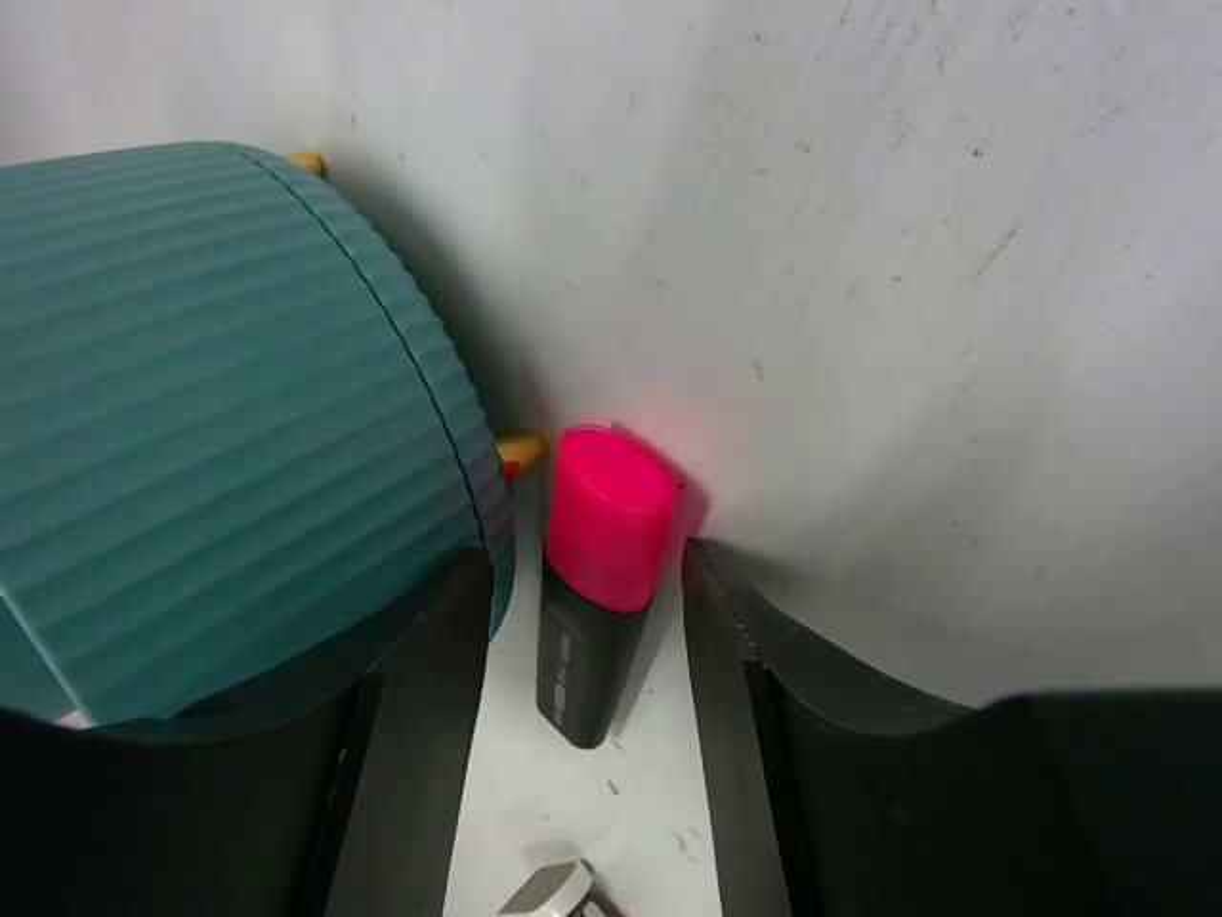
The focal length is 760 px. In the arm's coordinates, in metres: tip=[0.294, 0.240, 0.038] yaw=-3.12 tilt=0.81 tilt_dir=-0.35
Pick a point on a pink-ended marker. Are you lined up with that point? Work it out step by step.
Pink-ended marker: pixel (613, 491)
Going straight down, the gripper lands at: (588, 561)
Gap right in the picture ≈ 0.006 m
Gap up in the picture ≈ 0.019 m
Picture right, in the arm's axes = (cos(yaw), sin(yaw)) = (cos(-3.12), sin(-3.12)) = (-1.000, -0.022)
Picture up, in the arm's axes = (-sin(yaw), cos(yaw)) = (0.022, -1.000)
Move = gap right · picture right + gap up · picture up = 0.006 · (-1.000, -0.022) + 0.019 · (0.022, -1.000) = (-0.006, -0.019) m
New position = tip + move = (0.294, 0.240) + (-0.006, -0.019) = (0.288, 0.221) m
Length of the move = √((-0.006)² + (-0.019)²) = 0.01992 m
Lined up (within 0.02 m)? 0.01992 < 0.02, so yes
